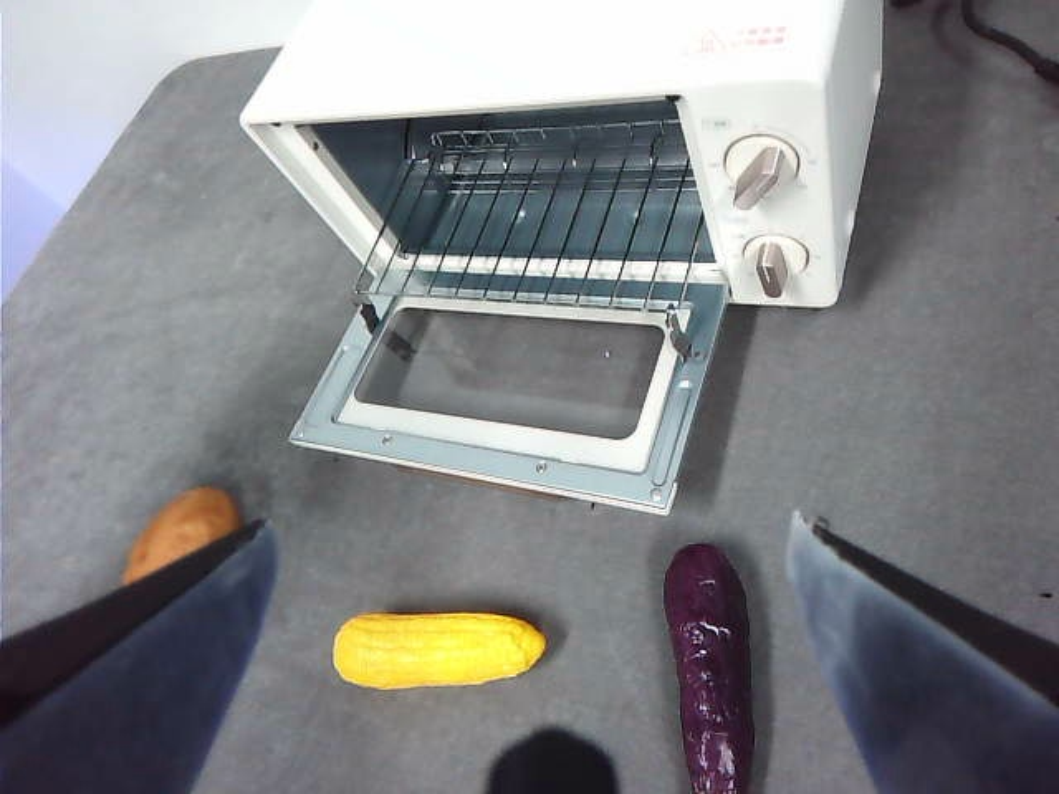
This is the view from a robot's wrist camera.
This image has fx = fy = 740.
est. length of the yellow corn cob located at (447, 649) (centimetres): 12.9
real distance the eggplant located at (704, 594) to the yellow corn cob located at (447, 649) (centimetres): 15.0
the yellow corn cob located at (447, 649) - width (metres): 0.040
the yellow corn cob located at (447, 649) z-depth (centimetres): 43.2
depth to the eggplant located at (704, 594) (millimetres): 397
